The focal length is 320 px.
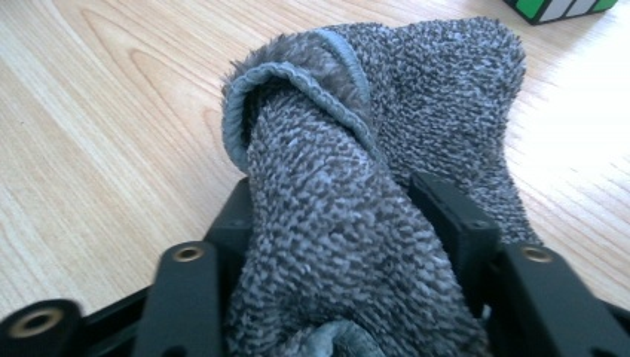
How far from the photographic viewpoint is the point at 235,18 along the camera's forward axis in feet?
0.580

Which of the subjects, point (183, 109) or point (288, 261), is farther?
point (183, 109)

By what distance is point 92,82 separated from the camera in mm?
148

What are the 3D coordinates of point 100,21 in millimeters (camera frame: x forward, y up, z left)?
(173, 85, 116)

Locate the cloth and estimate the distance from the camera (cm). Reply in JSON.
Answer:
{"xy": [349, 207], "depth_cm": 6.2}

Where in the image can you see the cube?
(560,8)

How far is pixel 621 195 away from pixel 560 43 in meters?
0.094

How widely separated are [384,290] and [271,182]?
0.032 m

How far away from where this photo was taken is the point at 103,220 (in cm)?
11.2

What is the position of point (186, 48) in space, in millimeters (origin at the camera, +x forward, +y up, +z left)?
(163, 66, 65)

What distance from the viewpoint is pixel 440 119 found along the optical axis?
9.7 cm

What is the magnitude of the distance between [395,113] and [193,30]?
12.9cm

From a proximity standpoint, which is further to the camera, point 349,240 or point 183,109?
point 183,109

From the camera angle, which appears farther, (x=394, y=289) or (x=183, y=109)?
(x=183, y=109)

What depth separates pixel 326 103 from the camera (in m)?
0.075

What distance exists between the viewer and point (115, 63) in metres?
0.156

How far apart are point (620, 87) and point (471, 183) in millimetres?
124

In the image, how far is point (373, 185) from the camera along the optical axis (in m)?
0.066

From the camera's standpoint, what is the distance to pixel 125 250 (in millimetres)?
107
